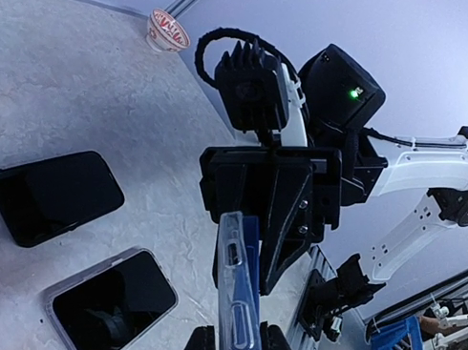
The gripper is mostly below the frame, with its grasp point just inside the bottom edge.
Operator: Would the phone at (45,197) remain out ahead of the end effector after it moves 100 millimetres forward? True or false?
Robot: true
